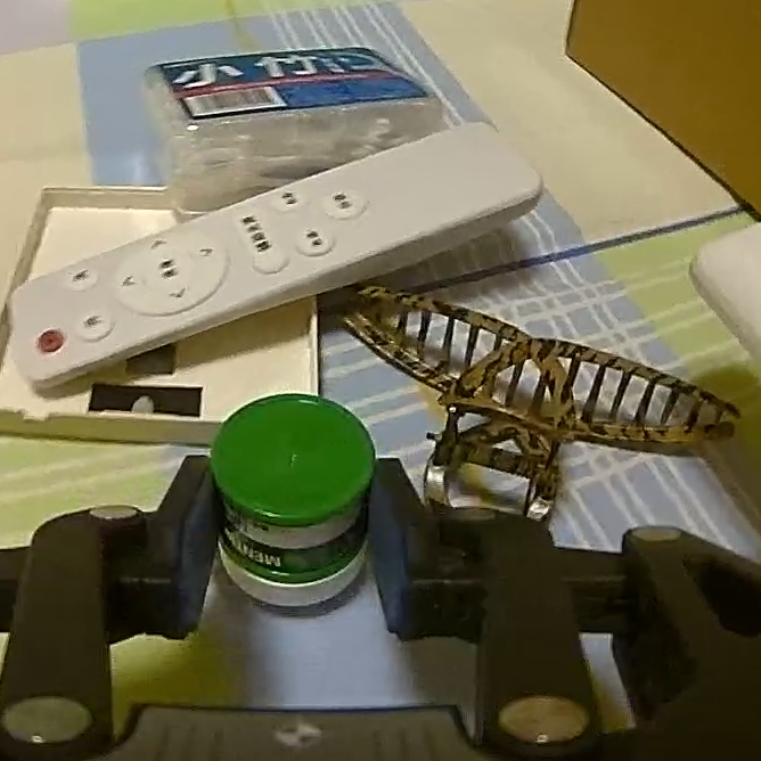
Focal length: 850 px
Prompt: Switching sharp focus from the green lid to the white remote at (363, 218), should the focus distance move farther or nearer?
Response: farther

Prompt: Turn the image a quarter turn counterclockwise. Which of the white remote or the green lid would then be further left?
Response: the white remote

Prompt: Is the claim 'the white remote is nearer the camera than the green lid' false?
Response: yes

